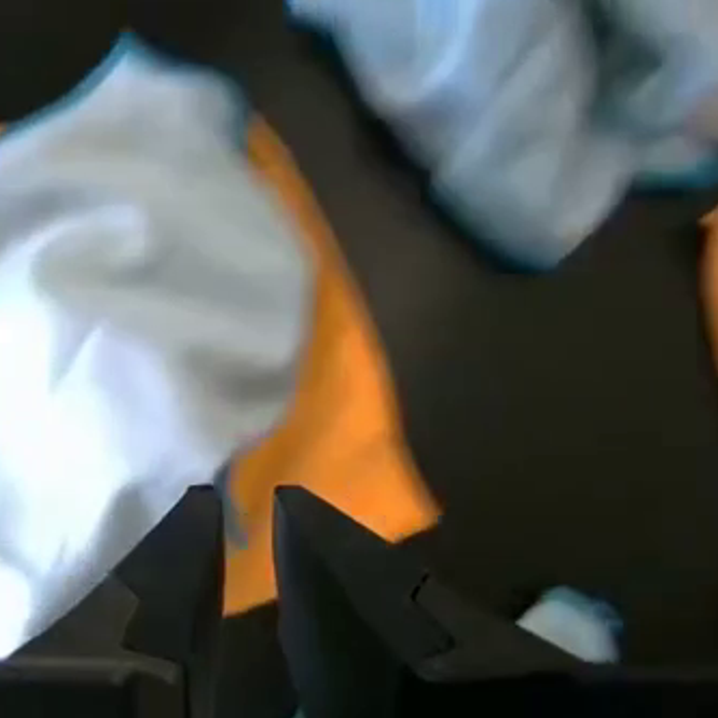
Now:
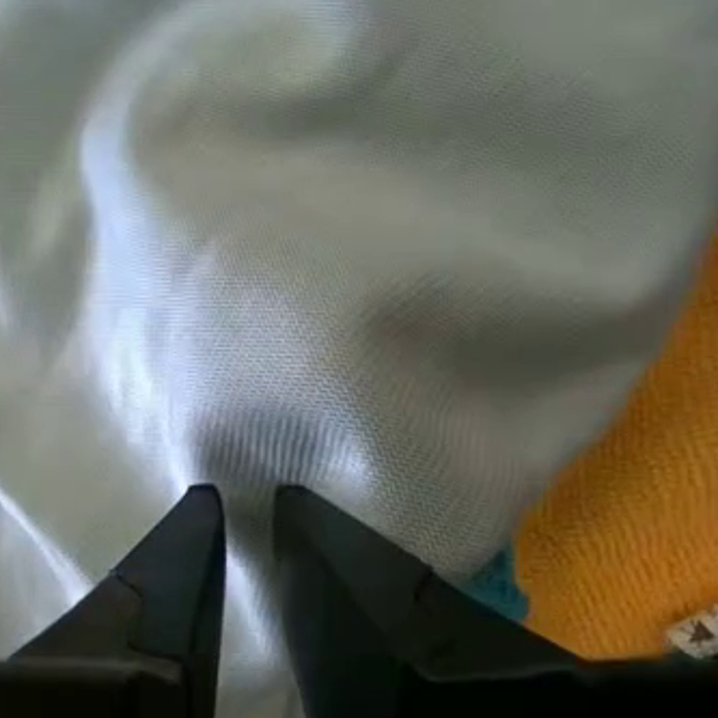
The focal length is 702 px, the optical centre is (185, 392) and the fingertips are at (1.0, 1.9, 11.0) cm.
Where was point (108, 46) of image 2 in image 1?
[3, 236]
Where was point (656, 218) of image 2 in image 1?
[285, 325]
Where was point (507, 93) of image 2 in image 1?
[218, 277]
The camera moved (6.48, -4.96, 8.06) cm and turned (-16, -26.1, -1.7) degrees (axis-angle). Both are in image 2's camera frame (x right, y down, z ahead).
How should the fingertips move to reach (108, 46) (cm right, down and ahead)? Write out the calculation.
Match in image 1: (3, 236)
Lens distortion: small
Without the rotation = (3, 236) rotated by (16, 26.1, 1.7) degrees = (337, 10)
Shift in x = 337 - 108 = 229 px
Pixels from centre = 337 - 185 = 152 px
Depth = (focal length · move right - pixels from centre · move ahead) / shift = (702 · 6.48 - 152 · 8.06) / 229 = (4548.96 - 1225.12) / 229 = 3323.84 / 229 = 14.5 cm
Right of the camera = (x - centre x) · depth / focal length = (108 - 185) · 14.5 / 702 = -1.6 cm
Down from the camera = (y - centre y) · depth / focal length = (46 - 392) · 14.5 / 702 = -7.1 cm
From the fingertips = (right, down, depth) - fingertips = (-1.6, -7.1, 14.5) - (1.0, 1.9, 11.0) = (-2.6, -9.0, 3.5) cm
Is that point where the fingertips would close? no
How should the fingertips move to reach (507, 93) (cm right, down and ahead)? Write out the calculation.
Match in image 1: (218, 277)
Lens distortion: small
Without the rotation = (218, 277) rotated by (16, 26.1, 1.7) degrees = (604, 28)
Shift in x = 604 - 507 = 97 px
Pixels from centre = 604 - 185 = 419 px
Depth = (focal length · move right - pixels from centre · move ahead) / shift = (702 · 6.48 - 419 · 8.06) / 97 = (4548.96 - 3377.14) / 97 = 1171.82 / 97 = 12.1 cm
Right of the camera = (x - centre x) · depth / focal length = (507 - 185) · 12.1 / 702 = 5.6 cm
Down from the camera = (y - centre y) · depth / focal length = (93 - 392) · 12.1 / 702 = -5.2 cm
From the fingertips = (right, down, depth) - fingertips = (5.6, -5.2, 12.1) - (1.0, 1.9, 11.0) = (4.6, -7.1, 1.1) cm
Is that point where the fingertips would close? no
